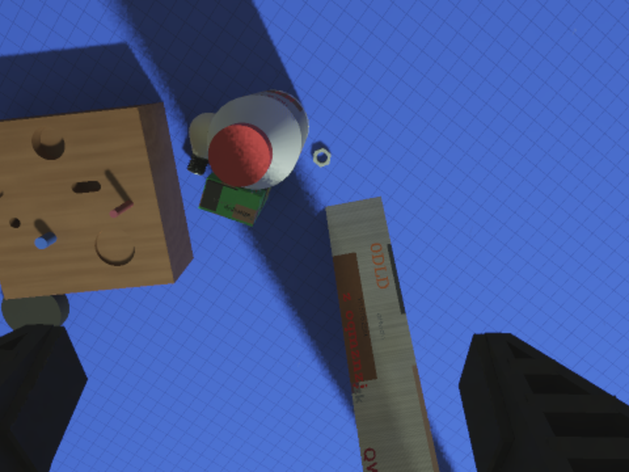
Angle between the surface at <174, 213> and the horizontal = 90 deg
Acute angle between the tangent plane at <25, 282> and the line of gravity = 90 deg
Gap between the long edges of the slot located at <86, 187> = 0.3 in
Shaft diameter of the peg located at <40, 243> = 0.3 in
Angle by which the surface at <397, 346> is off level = 48 deg
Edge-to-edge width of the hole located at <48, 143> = 0.9 in
